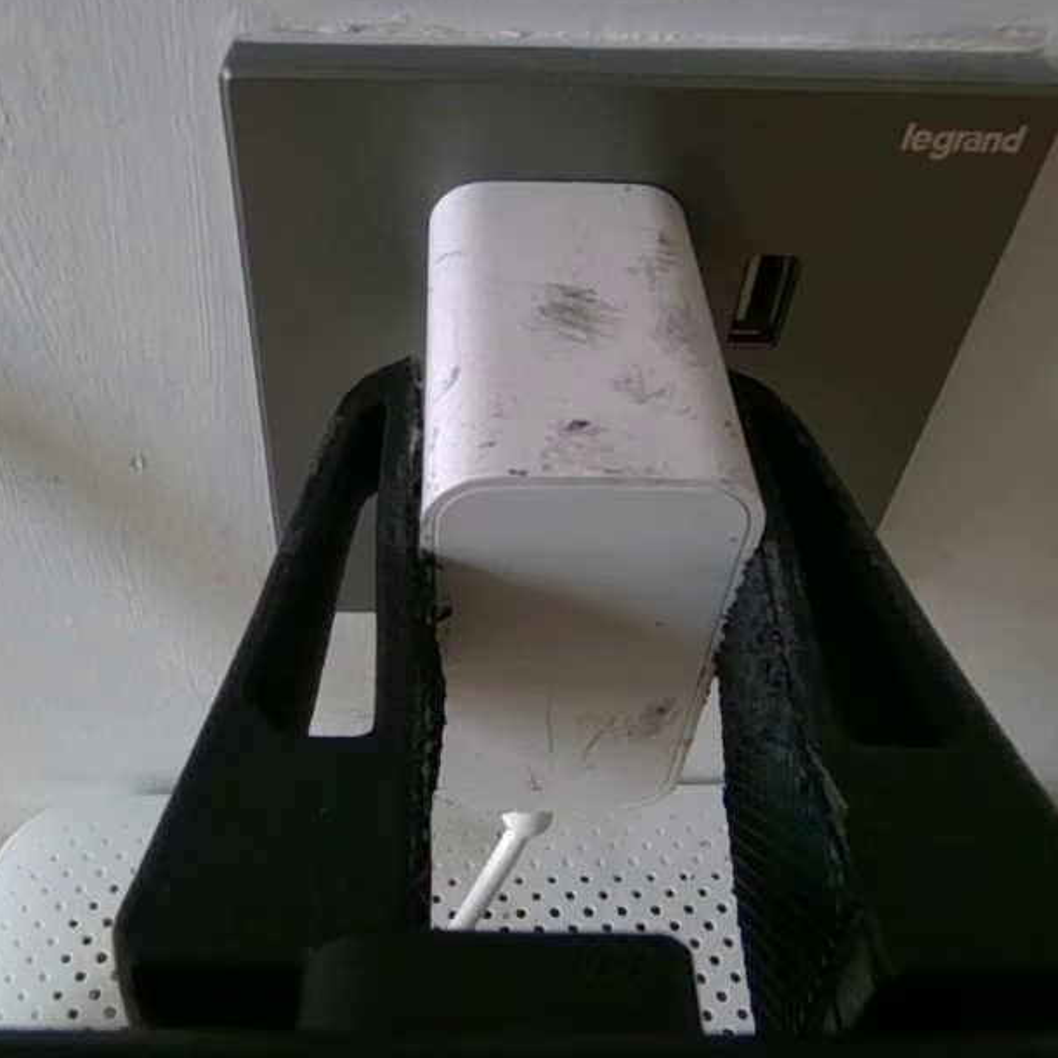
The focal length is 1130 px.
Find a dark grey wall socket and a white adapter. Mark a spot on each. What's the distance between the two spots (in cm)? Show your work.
Dark grey wall socket: pixel (911, 261), depth ≈ 13.0 cm
White adapter: pixel (576, 365), depth ≈ 10.3 cm
Gap across the image ≈ 4.3 cm
Depth gap = 13.0 − 10.3 = 2.7 cm
Distance = √(gap across the image² + depth gap²) = √(4.3² + 2.7²) = 5.1 cm
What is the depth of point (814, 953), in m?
0.08
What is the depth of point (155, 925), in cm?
6.9
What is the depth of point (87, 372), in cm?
15.0
